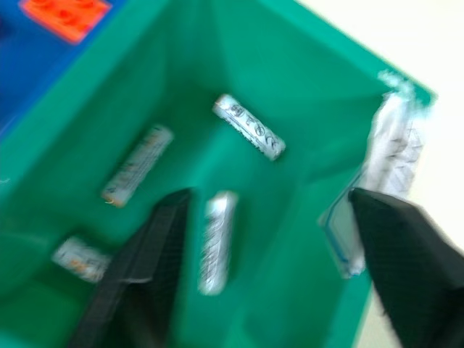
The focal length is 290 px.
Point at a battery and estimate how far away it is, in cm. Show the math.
Pixel: (226, 108)
Opposite edges: (217, 100), (280, 152)
Span in pixels = √((280 − 217)² + (152 − 100)²) = 82 px
Real span ≈ 5.3 cm
Distance from the camera = focal length × real span / span in pixels = 290 × 5.3 / 82 = 18.7 cm
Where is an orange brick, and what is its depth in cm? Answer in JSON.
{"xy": [71, 18], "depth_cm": 17.4}
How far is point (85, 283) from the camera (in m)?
0.15
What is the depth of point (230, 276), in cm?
17.2
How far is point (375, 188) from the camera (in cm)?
11.4
